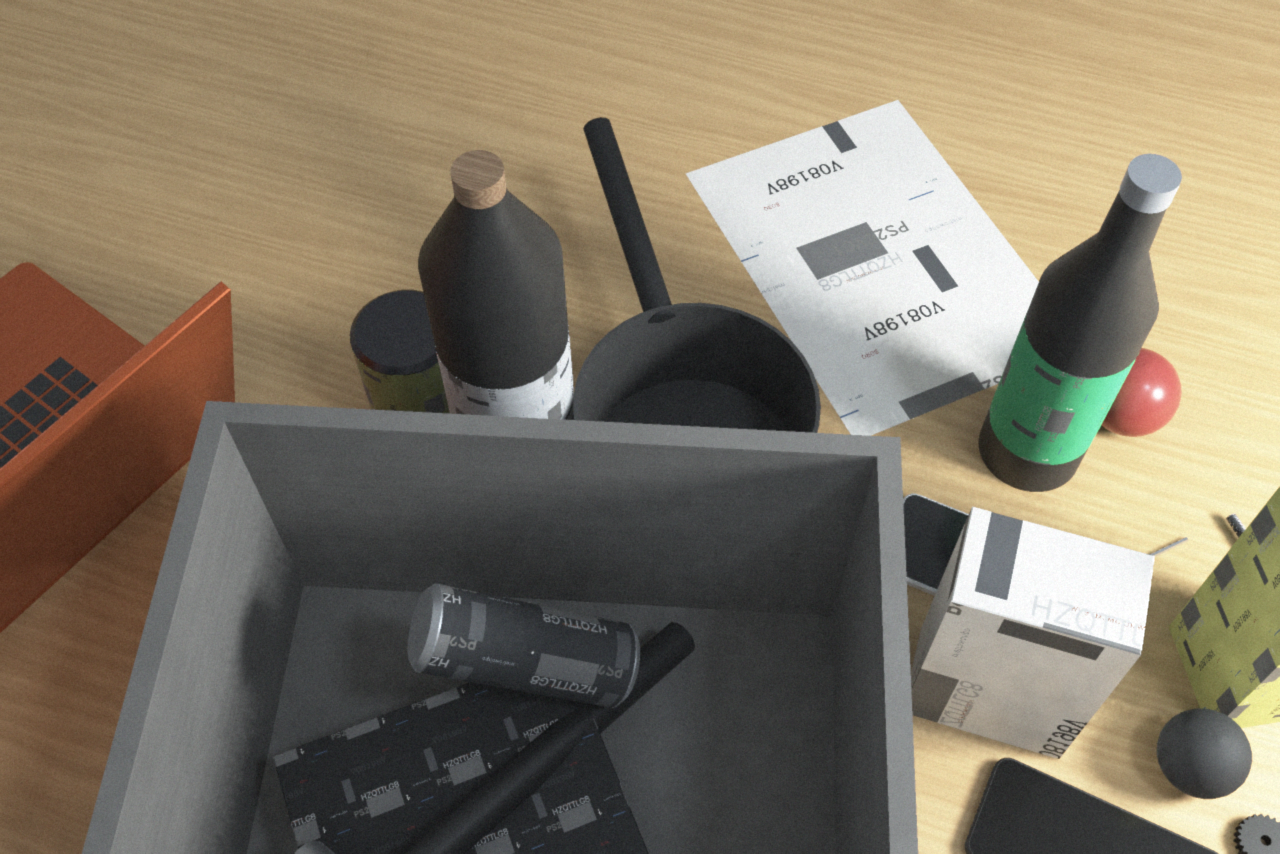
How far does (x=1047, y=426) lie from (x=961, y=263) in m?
0.230

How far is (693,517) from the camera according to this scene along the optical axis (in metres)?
0.851

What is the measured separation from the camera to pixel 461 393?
2.946ft

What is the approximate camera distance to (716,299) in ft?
3.645

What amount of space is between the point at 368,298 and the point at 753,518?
0.424 metres

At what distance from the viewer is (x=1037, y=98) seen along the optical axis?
1.229 meters

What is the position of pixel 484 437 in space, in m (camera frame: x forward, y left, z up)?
(0.786, 0.089, -0.006)

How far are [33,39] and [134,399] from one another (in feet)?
1.974

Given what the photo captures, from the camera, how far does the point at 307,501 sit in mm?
866

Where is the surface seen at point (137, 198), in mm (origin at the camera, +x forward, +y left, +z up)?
(1170, 427, 194)

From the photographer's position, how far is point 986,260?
113.1cm

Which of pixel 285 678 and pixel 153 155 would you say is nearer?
pixel 285 678

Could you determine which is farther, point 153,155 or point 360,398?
point 153,155

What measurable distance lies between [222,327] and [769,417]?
0.405 m

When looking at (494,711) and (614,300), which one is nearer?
(494,711)

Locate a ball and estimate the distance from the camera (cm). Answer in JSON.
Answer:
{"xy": [1145, 397], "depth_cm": 98.9}

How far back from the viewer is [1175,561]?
3.232ft

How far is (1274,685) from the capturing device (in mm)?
849
